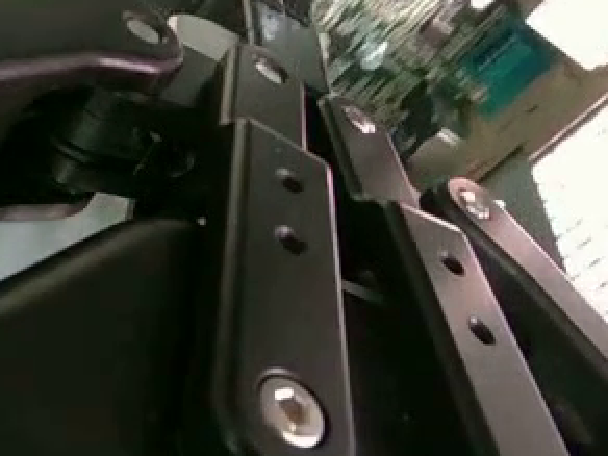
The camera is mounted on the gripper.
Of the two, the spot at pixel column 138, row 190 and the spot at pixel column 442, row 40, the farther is the spot at pixel column 442, row 40.
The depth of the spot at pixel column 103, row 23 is 0.110 metres.
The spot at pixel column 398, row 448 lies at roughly 0.086 metres from the camera.
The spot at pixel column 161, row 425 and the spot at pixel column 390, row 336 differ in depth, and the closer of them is the spot at pixel column 161, row 425.
